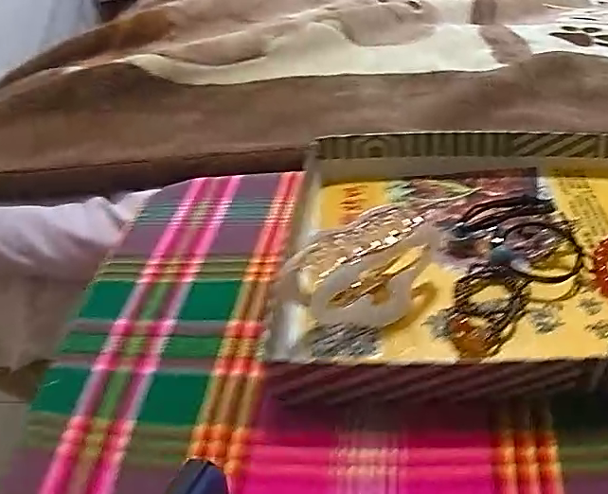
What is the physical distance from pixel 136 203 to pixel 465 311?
34.5 cm

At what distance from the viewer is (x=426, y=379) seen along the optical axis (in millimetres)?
252

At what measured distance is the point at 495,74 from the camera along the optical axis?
711 millimetres

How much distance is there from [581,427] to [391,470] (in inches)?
3.67

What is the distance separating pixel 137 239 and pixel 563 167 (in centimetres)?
33.1

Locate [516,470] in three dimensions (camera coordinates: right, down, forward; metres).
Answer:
(0.091, 0.098, 0.229)

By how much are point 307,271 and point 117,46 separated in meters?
0.716

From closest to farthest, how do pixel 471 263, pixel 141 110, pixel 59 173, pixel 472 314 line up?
1. pixel 472 314
2. pixel 471 263
3. pixel 59 173
4. pixel 141 110

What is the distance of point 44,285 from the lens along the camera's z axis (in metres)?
0.541

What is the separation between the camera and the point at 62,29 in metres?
1.985

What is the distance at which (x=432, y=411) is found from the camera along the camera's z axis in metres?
0.264

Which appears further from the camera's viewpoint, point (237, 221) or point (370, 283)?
point (237, 221)

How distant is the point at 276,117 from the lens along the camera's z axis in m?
0.661

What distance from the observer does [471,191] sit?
41.1 cm

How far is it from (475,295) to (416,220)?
0.057 metres

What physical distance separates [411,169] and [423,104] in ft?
0.812

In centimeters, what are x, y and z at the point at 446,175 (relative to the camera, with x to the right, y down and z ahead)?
(10.8, -5.6, 43.6)

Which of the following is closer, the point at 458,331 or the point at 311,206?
the point at 458,331

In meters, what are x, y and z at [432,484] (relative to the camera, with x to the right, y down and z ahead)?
(0.053, 0.102, 0.232)

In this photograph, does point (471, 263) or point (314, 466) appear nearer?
point (314, 466)

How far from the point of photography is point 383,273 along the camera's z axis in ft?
1.081

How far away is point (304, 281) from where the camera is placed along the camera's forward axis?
0.304 m

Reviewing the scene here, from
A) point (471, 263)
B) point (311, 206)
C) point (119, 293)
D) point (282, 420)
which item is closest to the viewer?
point (282, 420)
